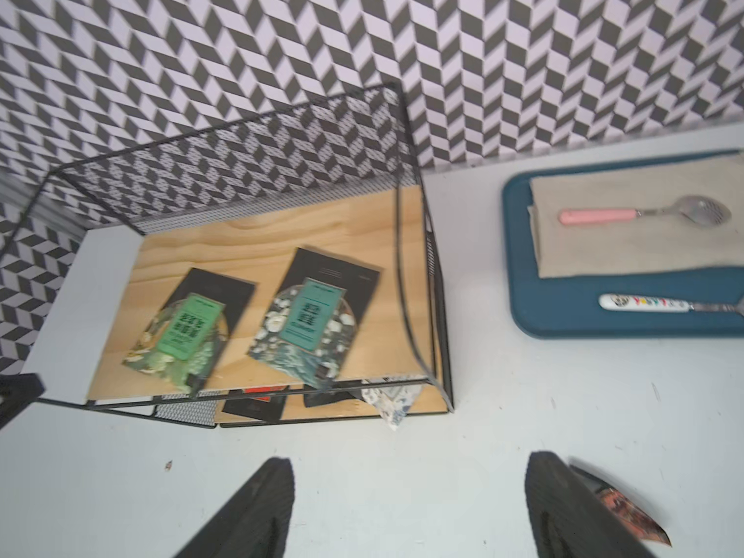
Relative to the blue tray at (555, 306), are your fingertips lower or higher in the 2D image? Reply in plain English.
In the 2D image, the fingertips appear lower than the blue tray at (555, 306).
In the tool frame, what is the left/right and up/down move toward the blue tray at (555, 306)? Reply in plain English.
The sideways and vertical offset from the gripper's axis to the blue tray at (555, 306) is 20.3 cm to the right and 11.7 cm down.
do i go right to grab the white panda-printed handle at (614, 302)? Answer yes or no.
yes
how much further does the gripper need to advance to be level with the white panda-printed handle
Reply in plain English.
The forward distance from the fingertips along the tool axis to the white panda-printed handle is 25.2 cm.
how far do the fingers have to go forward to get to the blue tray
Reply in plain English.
Only counting the approach direction, the blue tray is forward of the fingertip plane by 26.6 cm.
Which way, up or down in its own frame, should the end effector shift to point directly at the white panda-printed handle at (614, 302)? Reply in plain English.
In the gripper's own frame, pointing straight at the white panda-printed handle at (614, 302) requires the gripper to move down.
